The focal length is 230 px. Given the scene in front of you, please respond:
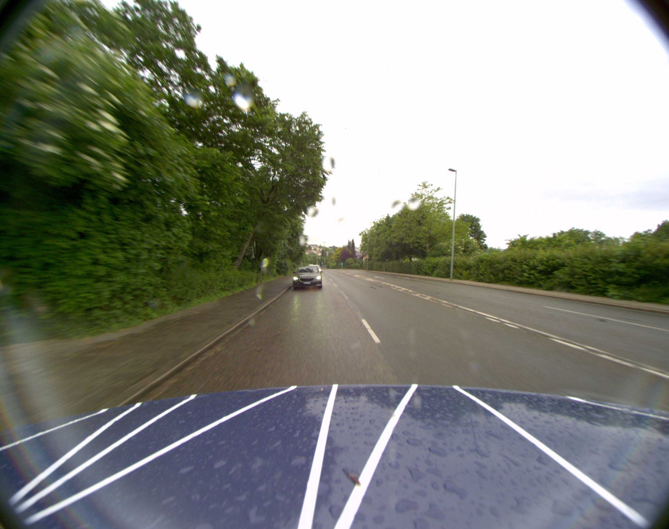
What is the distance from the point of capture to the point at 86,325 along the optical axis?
4.62 m

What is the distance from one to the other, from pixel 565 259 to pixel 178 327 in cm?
1860

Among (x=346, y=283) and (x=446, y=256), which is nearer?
(x=346, y=283)

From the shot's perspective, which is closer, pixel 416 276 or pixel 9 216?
pixel 9 216

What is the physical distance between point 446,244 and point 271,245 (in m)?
22.9

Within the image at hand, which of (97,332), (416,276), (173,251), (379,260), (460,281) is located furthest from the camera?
(379,260)

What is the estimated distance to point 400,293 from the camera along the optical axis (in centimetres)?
1244

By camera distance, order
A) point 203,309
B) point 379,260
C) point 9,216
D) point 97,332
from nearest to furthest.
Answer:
1. point 9,216
2. point 97,332
3. point 203,309
4. point 379,260

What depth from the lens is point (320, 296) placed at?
39.2 ft

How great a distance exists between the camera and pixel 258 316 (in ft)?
25.4

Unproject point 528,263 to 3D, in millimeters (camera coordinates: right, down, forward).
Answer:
(12755, -208, 15581)

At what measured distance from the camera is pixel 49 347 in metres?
4.10

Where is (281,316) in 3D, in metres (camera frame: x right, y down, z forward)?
(-1.79, 1.63, 7.73)

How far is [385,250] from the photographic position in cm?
4773

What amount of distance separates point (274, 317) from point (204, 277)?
3.03 meters

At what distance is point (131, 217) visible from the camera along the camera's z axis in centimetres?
483

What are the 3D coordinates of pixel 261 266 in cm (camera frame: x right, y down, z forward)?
(-655, -5, 2066)

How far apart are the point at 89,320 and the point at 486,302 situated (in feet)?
41.2

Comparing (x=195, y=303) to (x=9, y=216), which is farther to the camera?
(x=195, y=303)

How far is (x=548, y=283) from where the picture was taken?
14143 mm

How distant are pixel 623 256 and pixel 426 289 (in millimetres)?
8531

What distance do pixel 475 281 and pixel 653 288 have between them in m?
11.1

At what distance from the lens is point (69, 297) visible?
4099 mm
